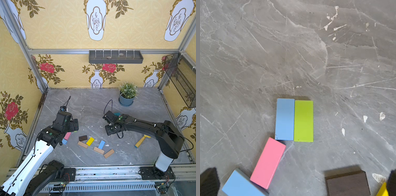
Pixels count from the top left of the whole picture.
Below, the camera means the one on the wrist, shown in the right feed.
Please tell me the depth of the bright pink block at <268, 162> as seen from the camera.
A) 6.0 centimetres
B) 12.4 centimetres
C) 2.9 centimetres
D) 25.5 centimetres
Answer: D
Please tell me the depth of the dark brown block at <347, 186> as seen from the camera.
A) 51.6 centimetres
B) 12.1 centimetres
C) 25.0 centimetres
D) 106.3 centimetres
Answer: C
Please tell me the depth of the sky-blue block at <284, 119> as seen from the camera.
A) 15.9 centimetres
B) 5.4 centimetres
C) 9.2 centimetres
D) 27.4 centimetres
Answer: D
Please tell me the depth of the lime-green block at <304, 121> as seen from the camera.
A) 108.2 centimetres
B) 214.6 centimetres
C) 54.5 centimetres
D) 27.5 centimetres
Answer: D
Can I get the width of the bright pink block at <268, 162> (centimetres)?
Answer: 2.9 centimetres.
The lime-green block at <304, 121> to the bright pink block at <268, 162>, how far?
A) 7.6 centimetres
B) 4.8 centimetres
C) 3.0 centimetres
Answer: A
